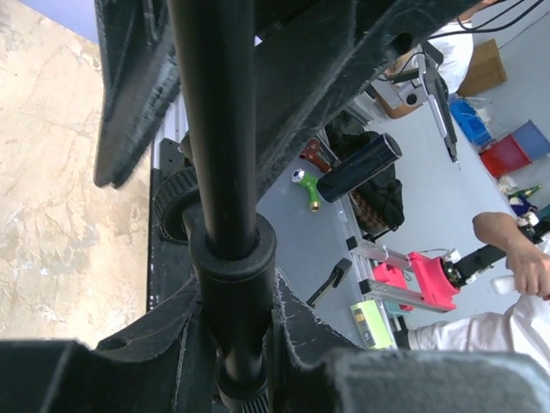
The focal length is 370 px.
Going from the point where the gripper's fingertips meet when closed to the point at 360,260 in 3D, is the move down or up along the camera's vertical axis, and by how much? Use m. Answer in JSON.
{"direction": "down", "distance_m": 0.106}

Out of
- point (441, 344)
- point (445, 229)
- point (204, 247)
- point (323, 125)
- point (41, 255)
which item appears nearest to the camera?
point (204, 247)

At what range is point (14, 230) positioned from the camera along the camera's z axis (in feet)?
1.299

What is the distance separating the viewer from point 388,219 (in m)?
1.499

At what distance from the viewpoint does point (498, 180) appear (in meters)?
2.510

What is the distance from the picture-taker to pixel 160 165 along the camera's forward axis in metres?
0.600

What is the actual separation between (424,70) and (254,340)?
71.3 cm

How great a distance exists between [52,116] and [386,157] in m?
0.660

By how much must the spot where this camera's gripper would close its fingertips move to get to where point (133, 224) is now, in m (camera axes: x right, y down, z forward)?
(-0.186, 0.000, 0.364)

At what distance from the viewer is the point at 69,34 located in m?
0.611

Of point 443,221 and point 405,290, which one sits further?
point 443,221

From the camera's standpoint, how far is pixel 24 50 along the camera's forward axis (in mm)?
529

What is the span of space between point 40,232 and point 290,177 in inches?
22.14

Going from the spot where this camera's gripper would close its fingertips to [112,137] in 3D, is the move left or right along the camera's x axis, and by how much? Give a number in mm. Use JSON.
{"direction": "left", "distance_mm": 29}

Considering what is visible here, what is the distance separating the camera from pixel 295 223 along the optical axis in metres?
0.789

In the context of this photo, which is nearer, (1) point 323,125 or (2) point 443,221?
(1) point 323,125

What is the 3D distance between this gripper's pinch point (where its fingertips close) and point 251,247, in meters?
0.073

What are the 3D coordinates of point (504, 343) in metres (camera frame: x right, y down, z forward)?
(0.622, 0.373, 1.011)

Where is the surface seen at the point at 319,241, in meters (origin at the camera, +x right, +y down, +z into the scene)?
(0.097, 0.077, 0.822)

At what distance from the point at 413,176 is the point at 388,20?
2356mm

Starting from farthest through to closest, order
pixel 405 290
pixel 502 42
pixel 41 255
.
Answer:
pixel 502 42
pixel 405 290
pixel 41 255

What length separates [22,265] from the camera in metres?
0.383

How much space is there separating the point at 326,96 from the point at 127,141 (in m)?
0.058

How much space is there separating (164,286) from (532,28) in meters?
3.243

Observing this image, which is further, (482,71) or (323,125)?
(482,71)

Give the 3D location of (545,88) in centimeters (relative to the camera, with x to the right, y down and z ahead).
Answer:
(181.0, -79.2, 251.5)

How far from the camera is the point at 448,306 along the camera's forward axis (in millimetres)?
1032
